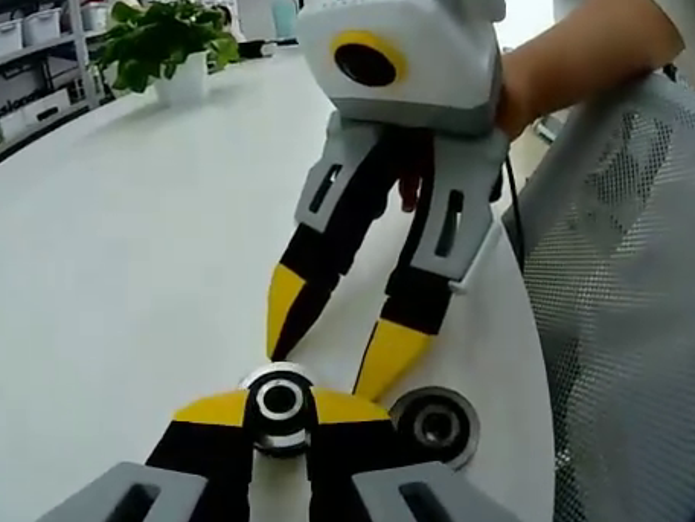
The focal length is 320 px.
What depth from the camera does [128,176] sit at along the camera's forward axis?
33.7 cm

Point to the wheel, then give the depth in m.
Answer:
(279,400), 0.124 m

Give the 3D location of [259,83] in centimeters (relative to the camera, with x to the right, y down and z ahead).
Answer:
(-24.0, -51.8, 81.2)

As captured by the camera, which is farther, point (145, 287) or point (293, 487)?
point (145, 287)

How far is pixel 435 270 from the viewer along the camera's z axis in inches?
4.80

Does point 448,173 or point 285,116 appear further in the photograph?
point 285,116

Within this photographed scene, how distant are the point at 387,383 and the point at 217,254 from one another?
159 mm

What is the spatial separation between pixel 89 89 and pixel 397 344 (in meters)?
2.689

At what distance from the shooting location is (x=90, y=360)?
0.463 ft

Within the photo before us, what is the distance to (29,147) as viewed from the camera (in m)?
0.587

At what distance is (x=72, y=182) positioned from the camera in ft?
1.097

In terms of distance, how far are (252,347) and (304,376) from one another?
0.149 ft

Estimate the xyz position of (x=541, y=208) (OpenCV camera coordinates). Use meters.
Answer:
(0.170, -0.042, 0.240)

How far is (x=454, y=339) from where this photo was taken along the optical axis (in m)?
0.175

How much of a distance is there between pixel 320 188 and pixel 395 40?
0.275 feet

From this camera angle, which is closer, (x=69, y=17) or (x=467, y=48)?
(x=467, y=48)

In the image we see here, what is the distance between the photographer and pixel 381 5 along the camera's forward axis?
0.078 meters

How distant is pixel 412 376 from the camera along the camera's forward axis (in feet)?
0.515
